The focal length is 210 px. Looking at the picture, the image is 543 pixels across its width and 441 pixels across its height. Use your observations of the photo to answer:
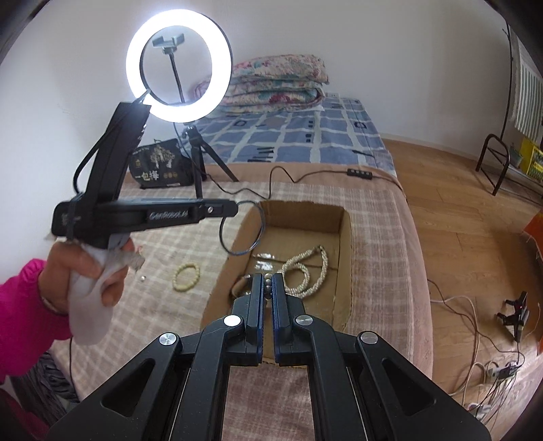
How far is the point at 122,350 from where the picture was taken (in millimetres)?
256

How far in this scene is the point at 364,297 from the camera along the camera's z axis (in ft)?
0.93

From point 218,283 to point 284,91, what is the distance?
41.06 inches

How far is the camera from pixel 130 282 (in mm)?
361

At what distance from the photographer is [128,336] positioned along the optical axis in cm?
27.7

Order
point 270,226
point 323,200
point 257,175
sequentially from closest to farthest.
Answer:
point 270,226 → point 323,200 → point 257,175

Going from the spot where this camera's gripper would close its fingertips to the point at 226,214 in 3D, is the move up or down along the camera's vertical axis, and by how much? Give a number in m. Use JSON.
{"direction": "up", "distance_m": 0.048}

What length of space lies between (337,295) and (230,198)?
0.34m

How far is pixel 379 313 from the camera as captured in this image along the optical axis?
259mm

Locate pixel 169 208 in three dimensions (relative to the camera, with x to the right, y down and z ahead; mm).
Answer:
(-70, -13, 139)

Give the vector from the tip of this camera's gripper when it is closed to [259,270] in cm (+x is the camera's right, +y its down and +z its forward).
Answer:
(-1.4, 3.8, 21.7)

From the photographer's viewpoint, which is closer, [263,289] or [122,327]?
[263,289]

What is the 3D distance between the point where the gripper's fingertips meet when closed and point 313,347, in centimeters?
6.8

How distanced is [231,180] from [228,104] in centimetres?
73.7

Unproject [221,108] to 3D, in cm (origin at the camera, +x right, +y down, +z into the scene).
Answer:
(-26.4, -67.7, 104.9)

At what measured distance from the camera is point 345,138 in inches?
28.08

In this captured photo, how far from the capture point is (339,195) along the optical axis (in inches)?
17.92

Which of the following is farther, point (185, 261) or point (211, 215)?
point (185, 261)

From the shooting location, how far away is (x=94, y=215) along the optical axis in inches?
4.17

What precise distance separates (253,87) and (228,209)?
1023 millimetres

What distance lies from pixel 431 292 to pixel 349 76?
1.41 m

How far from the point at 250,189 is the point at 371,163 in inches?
14.94

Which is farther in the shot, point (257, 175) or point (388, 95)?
point (388, 95)

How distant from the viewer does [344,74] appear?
3.653 ft

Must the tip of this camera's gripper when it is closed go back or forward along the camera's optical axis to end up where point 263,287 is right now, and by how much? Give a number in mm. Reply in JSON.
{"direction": "back", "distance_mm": 22}

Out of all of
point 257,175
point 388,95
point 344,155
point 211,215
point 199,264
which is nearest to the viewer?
point 211,215

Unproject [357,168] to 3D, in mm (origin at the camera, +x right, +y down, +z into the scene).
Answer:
(253, -161, 531)
